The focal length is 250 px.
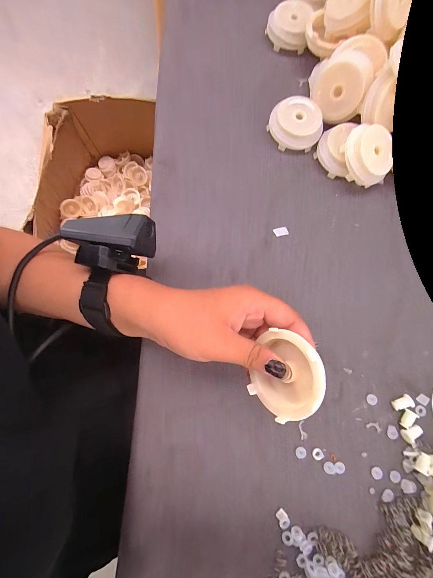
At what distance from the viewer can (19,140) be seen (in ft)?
3.61

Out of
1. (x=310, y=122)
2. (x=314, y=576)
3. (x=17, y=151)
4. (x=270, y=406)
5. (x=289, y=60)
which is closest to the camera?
(x=270, y=406)

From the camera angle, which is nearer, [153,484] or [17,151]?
[153,484]

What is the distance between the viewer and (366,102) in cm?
24.7

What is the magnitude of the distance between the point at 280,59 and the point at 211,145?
0.15 m

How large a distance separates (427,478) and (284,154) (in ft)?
1.10

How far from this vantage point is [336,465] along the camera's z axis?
220 millimetres

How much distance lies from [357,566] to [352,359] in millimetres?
162

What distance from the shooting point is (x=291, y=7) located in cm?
28.1

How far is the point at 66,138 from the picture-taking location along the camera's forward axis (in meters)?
0.71

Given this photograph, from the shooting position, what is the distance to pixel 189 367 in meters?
0.23

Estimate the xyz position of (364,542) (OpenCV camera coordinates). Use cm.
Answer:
(12.5, 21.3, 20.9)

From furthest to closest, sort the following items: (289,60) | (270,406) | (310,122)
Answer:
(289,60)
(310,122)
(270,406)

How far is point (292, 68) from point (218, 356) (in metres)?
0.34

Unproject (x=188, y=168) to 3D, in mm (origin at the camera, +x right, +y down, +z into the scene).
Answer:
(-29, -128, 266)

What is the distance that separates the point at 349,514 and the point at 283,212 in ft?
0.92

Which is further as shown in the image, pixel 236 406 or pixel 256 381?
pixel 236 406

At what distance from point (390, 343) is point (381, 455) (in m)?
0.10

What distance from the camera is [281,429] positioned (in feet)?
0.74

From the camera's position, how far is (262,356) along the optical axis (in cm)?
17.3

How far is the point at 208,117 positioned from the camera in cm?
27.8

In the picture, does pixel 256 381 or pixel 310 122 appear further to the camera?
pixel 310 122

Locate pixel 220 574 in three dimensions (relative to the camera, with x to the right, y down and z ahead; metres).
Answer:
(0.003, 0.234, 0.205)
